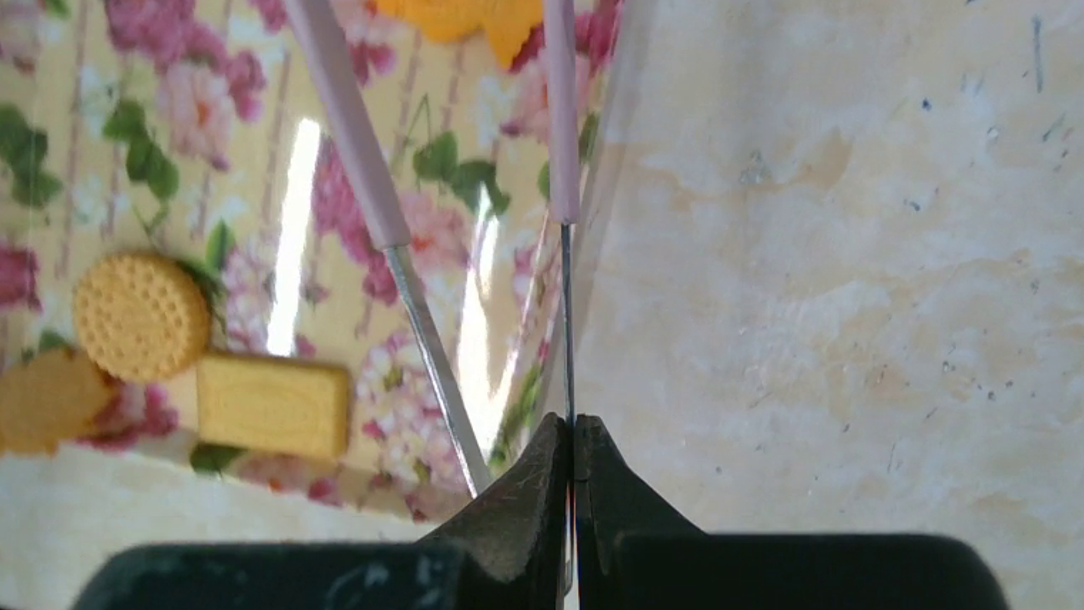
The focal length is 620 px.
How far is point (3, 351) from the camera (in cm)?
23.4
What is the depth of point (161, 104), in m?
0.218
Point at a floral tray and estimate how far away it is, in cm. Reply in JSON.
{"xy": [167, 153], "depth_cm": 22.1}
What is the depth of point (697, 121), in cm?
21.6
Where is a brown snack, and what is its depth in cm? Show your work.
Location: (141, 317)
Endpoints: (74, 317), (210, 317)
Size in the image = 210 − 74 = 136 px
Actual size ≈ 4.9 cm
Depth = focal length × actual size ÷ size in the image = 620 × 4.9 ÷ 136 = 22.3 cm
